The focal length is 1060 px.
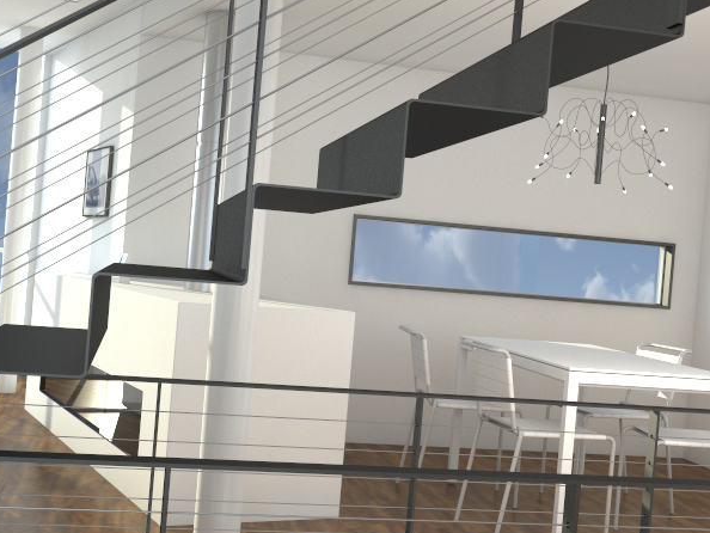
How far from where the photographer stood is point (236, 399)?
3.33m

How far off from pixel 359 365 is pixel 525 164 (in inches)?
61.1

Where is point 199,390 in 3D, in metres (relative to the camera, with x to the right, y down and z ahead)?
(-0.59, 0.47, 4.02)

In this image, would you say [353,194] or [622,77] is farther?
[622,77]

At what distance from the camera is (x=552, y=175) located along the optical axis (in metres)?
6.35

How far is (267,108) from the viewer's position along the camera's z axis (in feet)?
11.0

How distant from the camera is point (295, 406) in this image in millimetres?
4211

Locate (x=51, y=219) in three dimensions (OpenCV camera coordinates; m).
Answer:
(-2.16, -0.34, 7.59)

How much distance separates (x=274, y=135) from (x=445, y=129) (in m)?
3.98

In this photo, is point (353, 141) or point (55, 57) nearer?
point (353, 141)

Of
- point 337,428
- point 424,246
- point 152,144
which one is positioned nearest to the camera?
point 337,428

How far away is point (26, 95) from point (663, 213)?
4148 mm

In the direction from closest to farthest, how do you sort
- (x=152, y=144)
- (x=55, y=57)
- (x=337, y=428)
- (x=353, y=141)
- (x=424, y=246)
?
1. (x=353, y=141)
2. (x=337, y=428)
3. (x=152, y=144)
4. (x=424, y=246)
5. (x=55, y=57)

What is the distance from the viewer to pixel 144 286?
5.21m

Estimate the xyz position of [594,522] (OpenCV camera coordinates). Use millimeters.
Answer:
(1044, 1117, 4597)

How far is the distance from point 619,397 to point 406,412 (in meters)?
1.34

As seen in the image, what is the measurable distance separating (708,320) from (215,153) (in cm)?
321

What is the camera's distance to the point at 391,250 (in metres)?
6.25

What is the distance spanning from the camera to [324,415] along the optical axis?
14.0 ft

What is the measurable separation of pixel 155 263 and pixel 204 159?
101 cm

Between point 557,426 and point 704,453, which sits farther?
point 704,453

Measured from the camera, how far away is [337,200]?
6.50 ft

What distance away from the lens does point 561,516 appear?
385 cm
